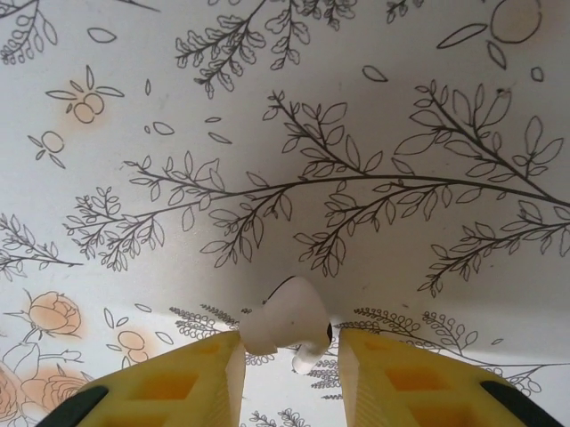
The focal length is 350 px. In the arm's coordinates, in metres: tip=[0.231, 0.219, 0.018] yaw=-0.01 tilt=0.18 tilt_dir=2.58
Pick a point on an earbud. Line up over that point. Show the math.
Earbud: at (294, 318)
Where the gripper would land: (292, 344)
Error right in the image ≈ 0.001 m
Error up in the image ≈ 0.008 m
Image right, in the arm's axes = (cos(yaw), sin(yaw)) = (cos(-0.01), sin(-0.01)) = (1.000, -0.010)
Image up, in the arm's axes = (-sin(yaw), cos(yaw)) = (0.010, 1.000)
Move = error right * image right + error up * image up = 0.001 * (1.000, -0.010) + 0.008 * (0.010, 1.000) = (0.001, 0.008) m
Target = tip + move = (0.231, 0.219) + (0.001, 0.008) = (0.232, 0.227) m
Distance to move = sqrt(0.001^2 + 0.008^2) = 0.008 m
Lined up to begin with (within 0.02 m)? 0.008 < 0.02, so yes
